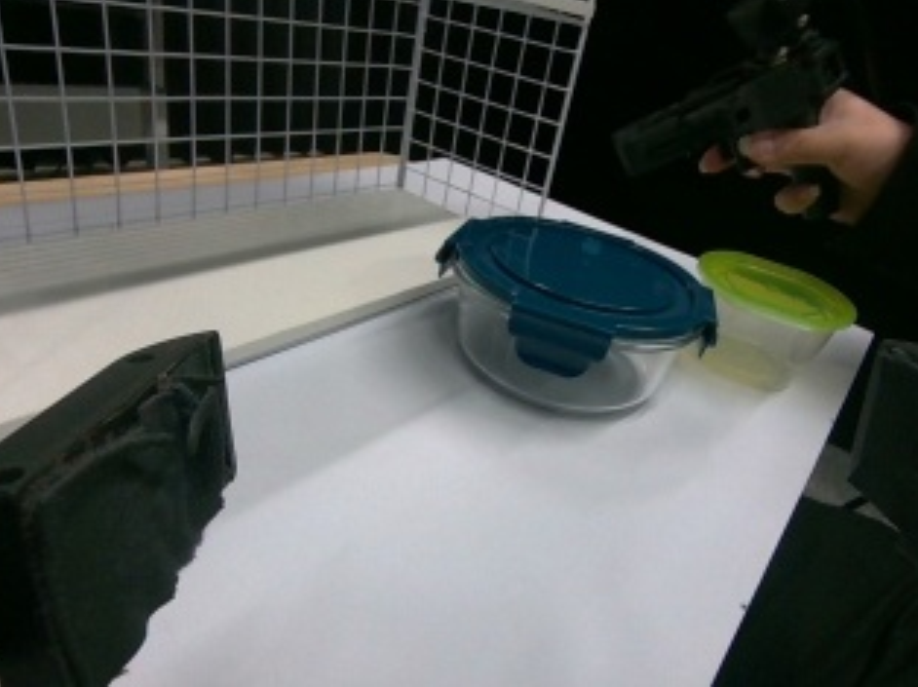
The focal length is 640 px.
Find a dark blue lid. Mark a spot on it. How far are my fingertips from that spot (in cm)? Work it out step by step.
Where the fingertips would meet: pixel (536, 378), depth ≈ 11.4 cm
Dark blue lid: pixel (574, 285), depth ≈ 33.8 cm
Ahead = object depth − fingertip depth = 33.8 − 11.4 = 22.4 cm
Right of the fingertips ≈ 3.9 cm
Down from the fingertips ≈ -3.5 cm
Total distance = √(ahead² + right² + down²) = √(22.4² + 3.9² + (-3.5)²) = 23.0 cm
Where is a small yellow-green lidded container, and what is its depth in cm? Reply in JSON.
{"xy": [770, 285], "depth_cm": 43.5}
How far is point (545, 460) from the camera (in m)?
0.311
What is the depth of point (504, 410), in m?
0.340
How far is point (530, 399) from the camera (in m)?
0.347
